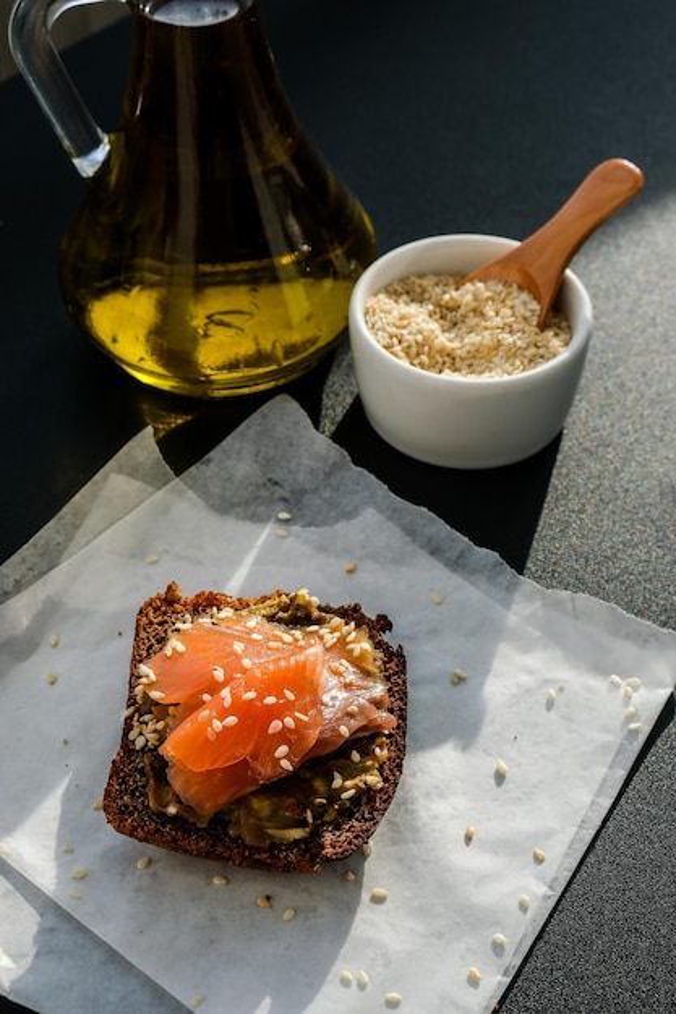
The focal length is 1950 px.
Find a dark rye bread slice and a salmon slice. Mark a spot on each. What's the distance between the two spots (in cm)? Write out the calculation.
Dark rye bread slice: at (214, 836), depth ≈ 57.1 cm
Salmon slice: at (255, 703), depth ≈ 56.4 cm
Gap in the image plane ≈ 4.1 cm
Depth gap = 57.1 − 56.4 = 0.7 cm
Distance = √(gap in the image plane² + depth gap²) = √(4.1² + 0.7²) = 4.2 cm
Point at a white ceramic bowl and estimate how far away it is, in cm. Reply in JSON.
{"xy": [459, 399], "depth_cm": 65.5}
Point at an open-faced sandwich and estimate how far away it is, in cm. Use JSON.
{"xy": [260, 729], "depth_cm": 56.3}
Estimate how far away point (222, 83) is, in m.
0.628
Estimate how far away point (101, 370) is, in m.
0.725
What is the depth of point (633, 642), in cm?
62.6
